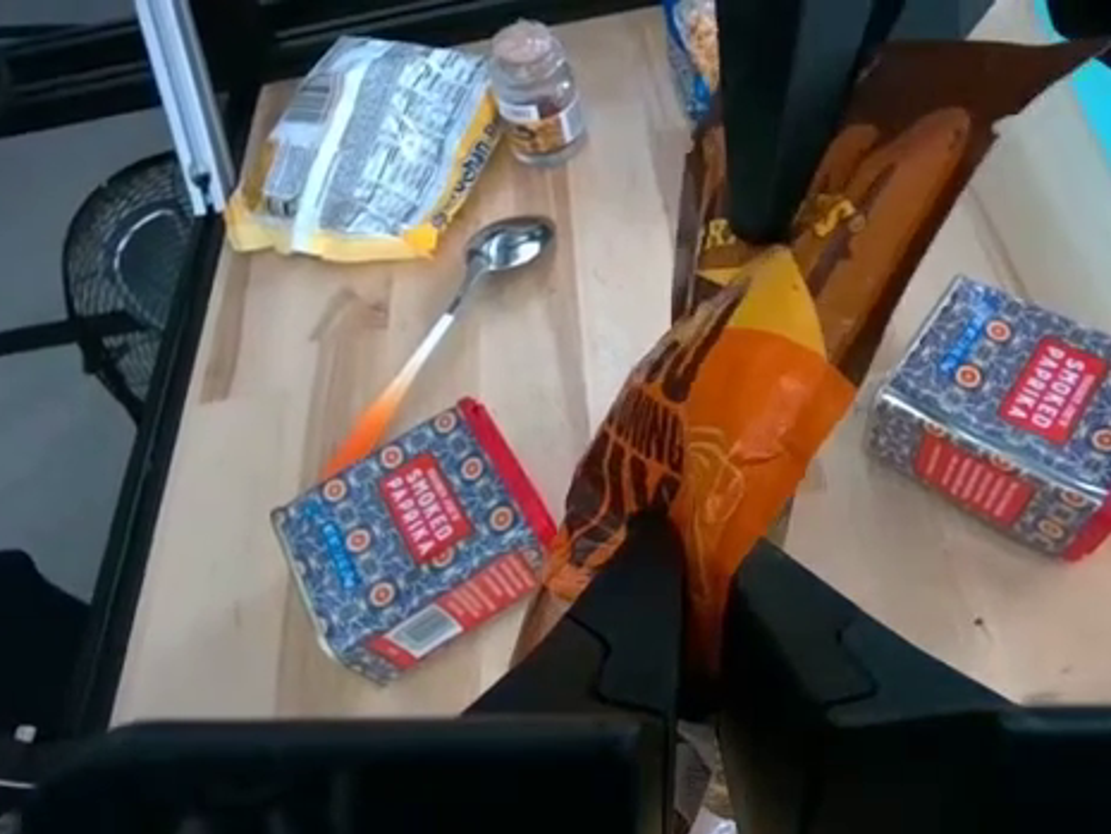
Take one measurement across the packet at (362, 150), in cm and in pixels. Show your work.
Real size ≈ 10.6 cm
Edge pixels: (269, 140), (483, 165)
Size in pixels = sqrt((483 - 269)^2 + (165 - 140)^2) = 215 px
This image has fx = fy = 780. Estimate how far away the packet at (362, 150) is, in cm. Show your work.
Depth = focal length * real size / size in pixels = 780 * 10.6 / 215 = 38.5 cm
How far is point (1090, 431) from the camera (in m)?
0.239
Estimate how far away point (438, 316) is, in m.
0.362
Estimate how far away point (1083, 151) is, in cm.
35.5
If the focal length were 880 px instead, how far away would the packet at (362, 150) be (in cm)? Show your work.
Depth = focal length * real size / size in pixels = 880 * 10.6 / 215 = 43.4 cm
